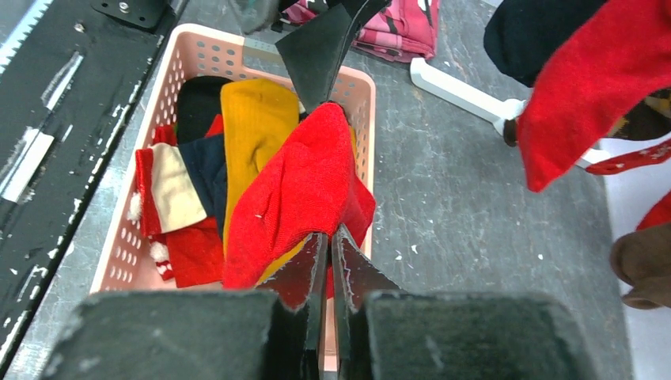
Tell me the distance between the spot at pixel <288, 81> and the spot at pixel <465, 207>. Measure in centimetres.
28.6cm
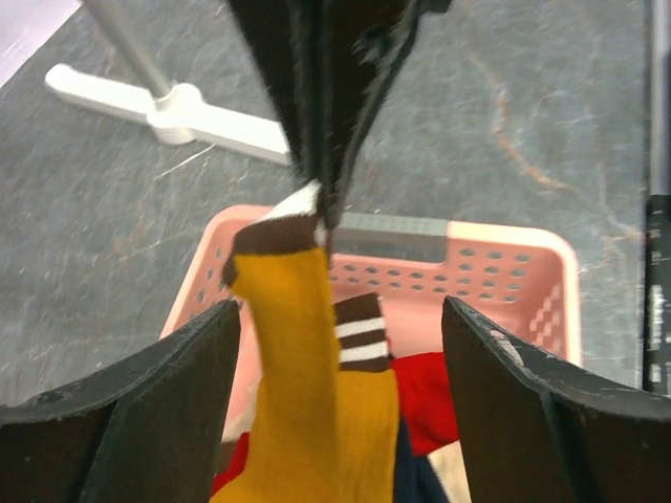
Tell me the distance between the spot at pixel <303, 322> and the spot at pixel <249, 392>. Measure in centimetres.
17.7cm
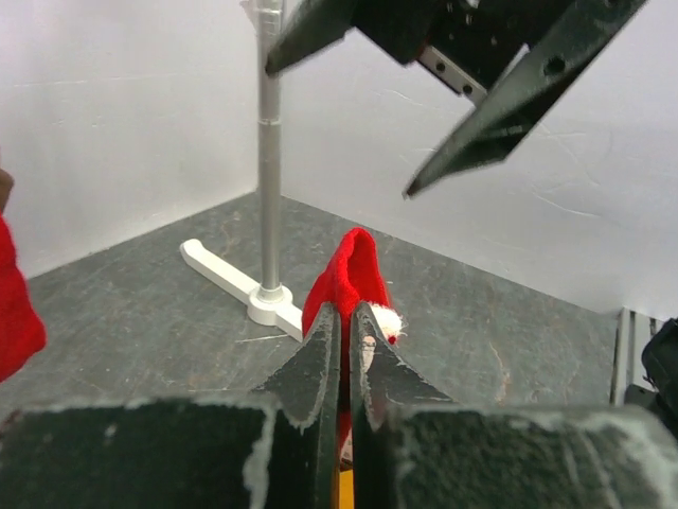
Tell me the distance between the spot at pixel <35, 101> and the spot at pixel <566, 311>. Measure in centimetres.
79.8cm
